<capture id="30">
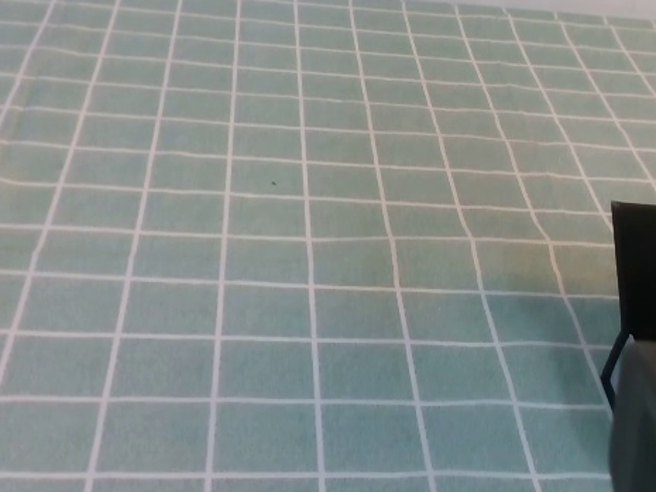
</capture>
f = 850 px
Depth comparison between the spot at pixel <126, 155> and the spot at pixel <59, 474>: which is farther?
the spot at pixel <126, 155>

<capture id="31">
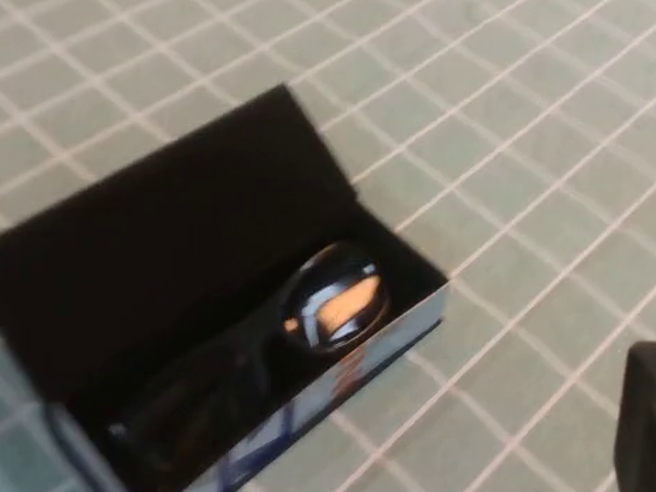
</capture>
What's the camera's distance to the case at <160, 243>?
about 349 mm

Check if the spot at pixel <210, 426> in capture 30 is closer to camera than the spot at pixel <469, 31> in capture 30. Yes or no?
yes

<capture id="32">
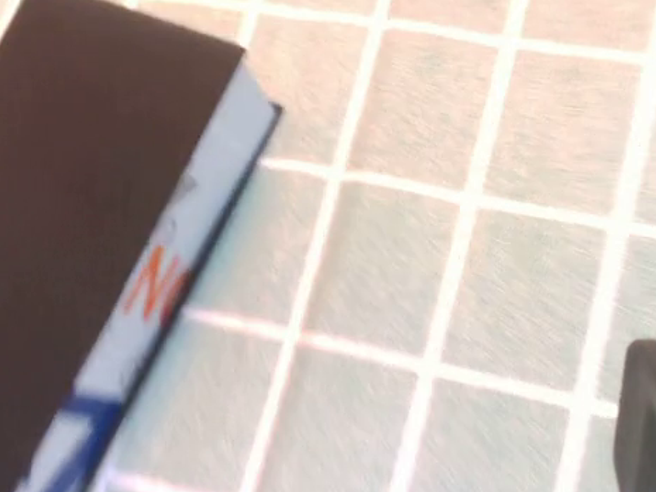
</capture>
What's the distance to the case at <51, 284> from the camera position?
about 209 mm

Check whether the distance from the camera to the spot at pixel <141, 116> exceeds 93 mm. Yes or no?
yes

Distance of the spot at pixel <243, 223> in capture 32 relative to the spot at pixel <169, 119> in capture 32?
about 46 mm

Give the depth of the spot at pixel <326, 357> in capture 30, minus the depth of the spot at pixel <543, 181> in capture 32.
191 mm

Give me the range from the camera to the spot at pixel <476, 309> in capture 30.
about 458 mm

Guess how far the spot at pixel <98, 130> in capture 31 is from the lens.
about 473 mm

